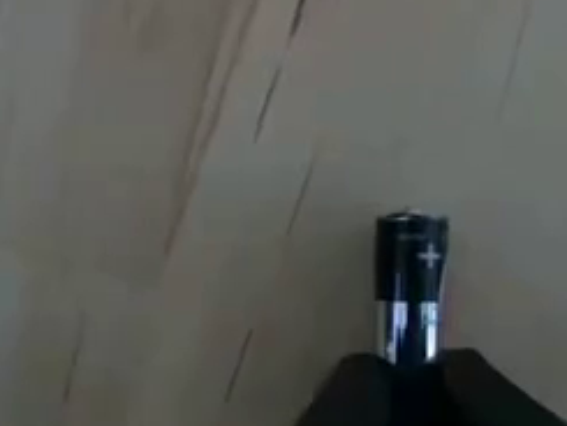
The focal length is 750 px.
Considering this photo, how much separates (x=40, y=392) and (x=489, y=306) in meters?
0.055

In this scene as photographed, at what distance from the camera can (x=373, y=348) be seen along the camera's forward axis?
90 mm

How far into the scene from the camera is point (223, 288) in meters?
0.090

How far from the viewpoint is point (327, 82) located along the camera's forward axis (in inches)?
3.55

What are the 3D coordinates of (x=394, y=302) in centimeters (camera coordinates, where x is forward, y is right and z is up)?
(8.7, 1.3, -1.0)

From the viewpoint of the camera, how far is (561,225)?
8.9 centimetres

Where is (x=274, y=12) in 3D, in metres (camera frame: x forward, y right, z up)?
(0.090, -0.001, 0.024)

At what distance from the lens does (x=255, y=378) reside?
0.090 m

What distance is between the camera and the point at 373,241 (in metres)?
0.089

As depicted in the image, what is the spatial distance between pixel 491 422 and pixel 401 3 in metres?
0.049

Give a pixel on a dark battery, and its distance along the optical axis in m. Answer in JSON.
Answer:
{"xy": [410, 302], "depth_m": 0.087}

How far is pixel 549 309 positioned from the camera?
3.50 inches

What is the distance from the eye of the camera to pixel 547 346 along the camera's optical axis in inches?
3.50

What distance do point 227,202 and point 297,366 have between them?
0.021 m
